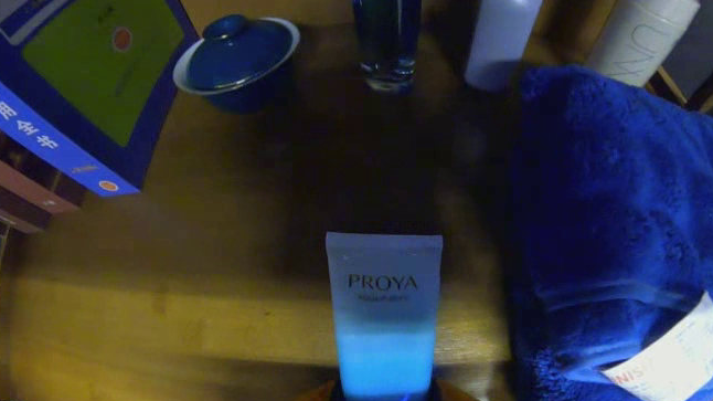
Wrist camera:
The camera sees the wooden countertop near <193, 297> at a depth of 17 centimeters.
In camera coordinates, the blue tube near <383, 329> has a depth of 11 centimeters.
Seen from the camera, the blue lidded bowl near <236, 59> lies further off than the folded blue towel near <646, 241> by about 9 centimeters.
Along the camera's viewing axis, the point at <319, 203> is 19 centimeters out.
Measured point to point, the point at <319, 203> and the wooden countertop near <193, 297> are 9 centimeters apart.
The depth of the point at <497, 42> is 17 centimeters.
